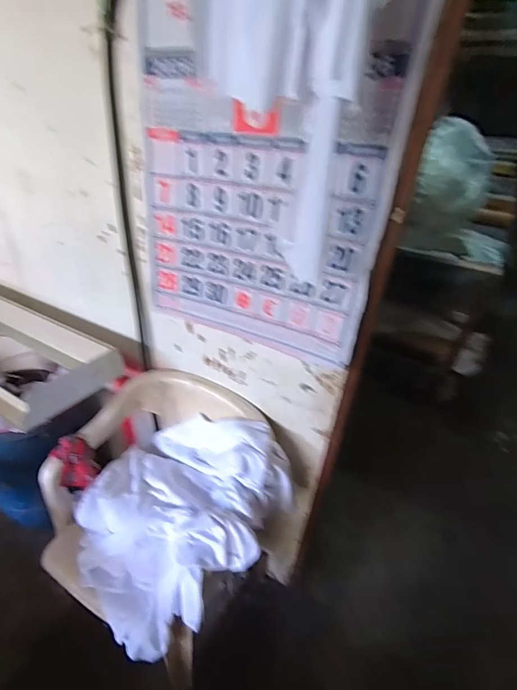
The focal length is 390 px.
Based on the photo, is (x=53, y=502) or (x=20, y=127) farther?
(x=20, y=127)

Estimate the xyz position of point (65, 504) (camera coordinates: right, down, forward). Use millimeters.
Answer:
(-546, 455, 998)

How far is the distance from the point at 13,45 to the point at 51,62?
0.339ft

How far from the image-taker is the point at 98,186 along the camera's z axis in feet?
3.363

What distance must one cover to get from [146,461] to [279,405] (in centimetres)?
41.8

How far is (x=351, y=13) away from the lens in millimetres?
446

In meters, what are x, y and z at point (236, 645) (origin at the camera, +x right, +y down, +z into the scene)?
(-0.067, 0.902, 1.030)

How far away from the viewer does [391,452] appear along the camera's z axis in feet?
6.502

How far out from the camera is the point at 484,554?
1526 millimetres

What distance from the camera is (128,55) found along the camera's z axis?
2.819 ft

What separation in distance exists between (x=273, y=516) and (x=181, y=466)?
39.9 centimetres

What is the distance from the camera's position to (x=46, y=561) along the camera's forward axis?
36.71 inches

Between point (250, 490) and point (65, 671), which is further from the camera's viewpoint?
point (65, 671)

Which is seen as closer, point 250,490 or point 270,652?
point 250,490

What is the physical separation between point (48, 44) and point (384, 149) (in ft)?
2.792

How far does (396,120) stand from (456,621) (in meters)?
1.807

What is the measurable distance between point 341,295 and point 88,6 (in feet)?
2.651

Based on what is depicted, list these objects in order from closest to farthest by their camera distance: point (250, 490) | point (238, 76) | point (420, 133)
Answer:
1. point (238, 76)
2. point (420, 133)
3. point (250, 490)

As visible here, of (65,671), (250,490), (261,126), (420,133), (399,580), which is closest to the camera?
(420,133)

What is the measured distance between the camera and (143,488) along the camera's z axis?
0.954 m

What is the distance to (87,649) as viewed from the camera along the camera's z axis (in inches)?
40.61

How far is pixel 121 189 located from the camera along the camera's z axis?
39.03 inches

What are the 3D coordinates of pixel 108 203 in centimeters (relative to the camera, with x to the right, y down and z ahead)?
(-39.2, -35.1, 103.4)
